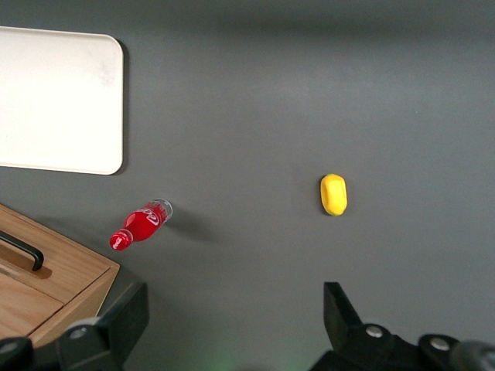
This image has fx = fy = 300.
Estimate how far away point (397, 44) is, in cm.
56.5
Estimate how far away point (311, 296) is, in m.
0.642
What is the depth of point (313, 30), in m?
0.563
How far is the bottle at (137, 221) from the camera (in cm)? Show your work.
True size ≈ 5.0 cm
Endpoints: (130, 214), (150, 235)
Size in pixels = √((150 - 130)² + (235 - 214)²) = 29 px
Depth = focal length · true size / size in pixels = 300 · 5.0 / 29 = 51.7 cm
